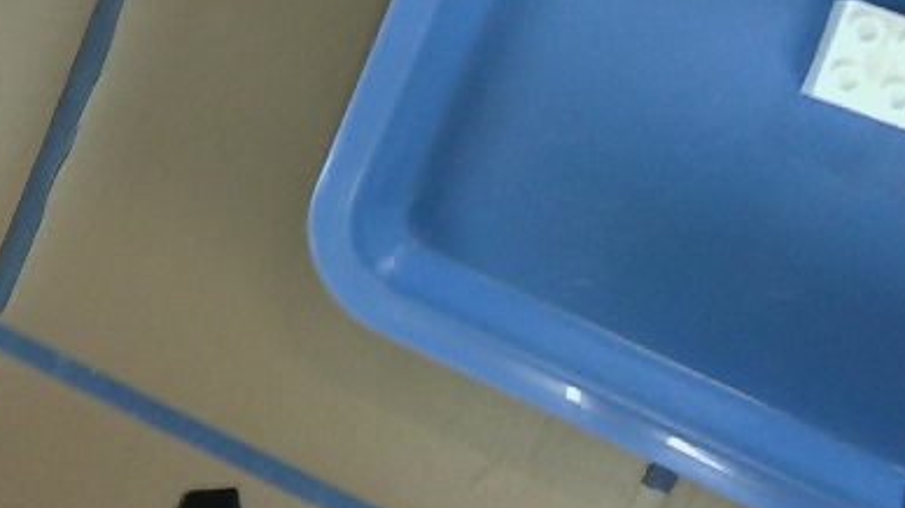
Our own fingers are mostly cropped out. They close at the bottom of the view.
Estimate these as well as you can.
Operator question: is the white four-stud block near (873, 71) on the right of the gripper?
yes
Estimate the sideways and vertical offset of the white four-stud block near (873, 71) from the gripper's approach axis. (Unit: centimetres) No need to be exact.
Shift 11 centimetres right and 5 centimetres up.
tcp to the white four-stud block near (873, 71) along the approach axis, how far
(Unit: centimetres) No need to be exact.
It's 19 centimetres.
